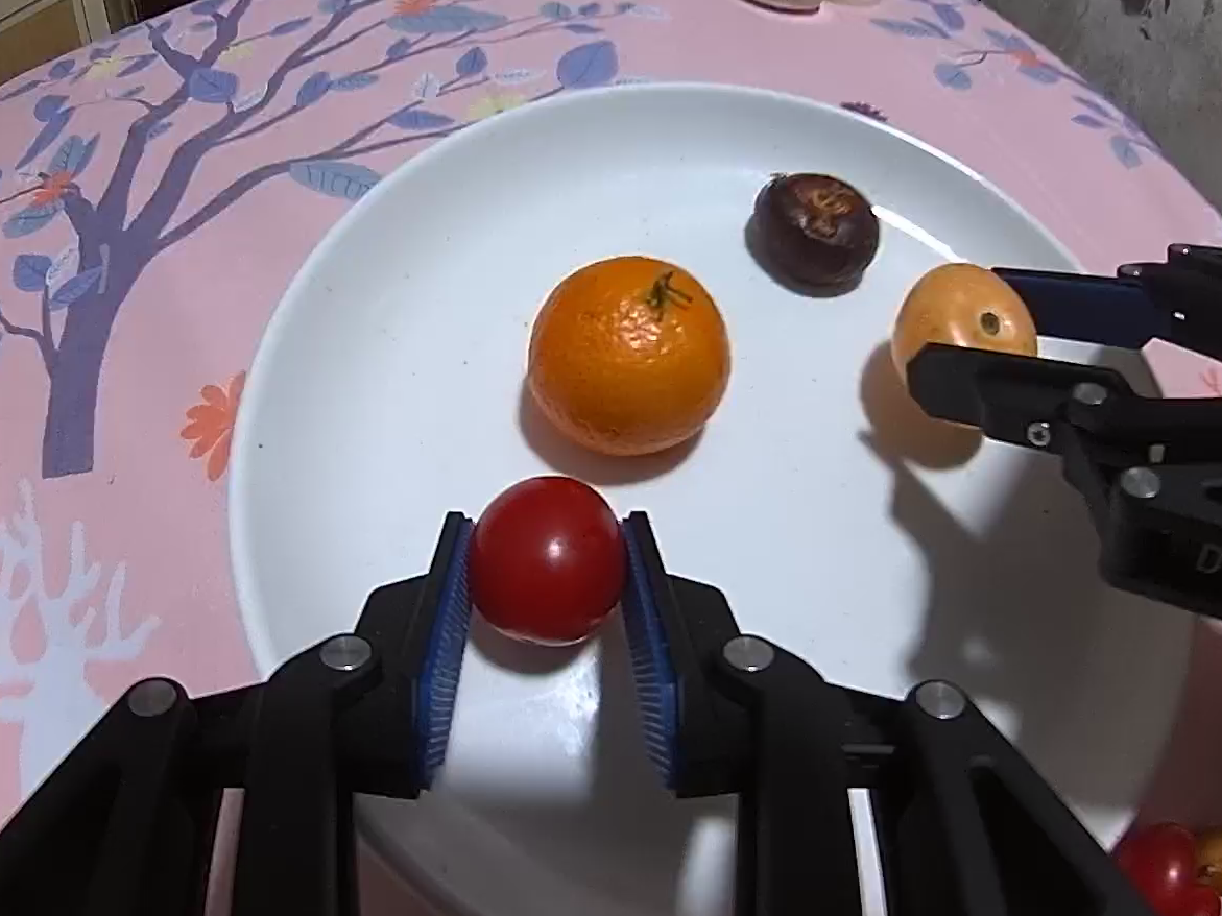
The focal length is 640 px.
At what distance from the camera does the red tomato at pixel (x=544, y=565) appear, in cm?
10.4
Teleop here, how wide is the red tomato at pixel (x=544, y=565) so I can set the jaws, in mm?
28
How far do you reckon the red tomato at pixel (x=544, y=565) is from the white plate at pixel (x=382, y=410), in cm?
6.6
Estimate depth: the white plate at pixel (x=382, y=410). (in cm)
15.2
